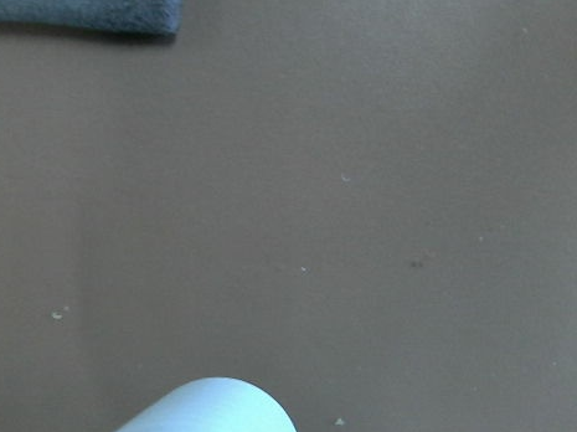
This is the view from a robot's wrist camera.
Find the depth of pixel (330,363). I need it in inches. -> 9.0 in
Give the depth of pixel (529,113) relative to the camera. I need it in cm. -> 23.4 cm
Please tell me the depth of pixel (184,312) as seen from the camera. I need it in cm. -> 23.1 cm
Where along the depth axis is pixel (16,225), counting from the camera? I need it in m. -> 0.235 m
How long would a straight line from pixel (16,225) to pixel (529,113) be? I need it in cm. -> 21.4 cm
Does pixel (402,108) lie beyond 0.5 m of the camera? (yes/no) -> no
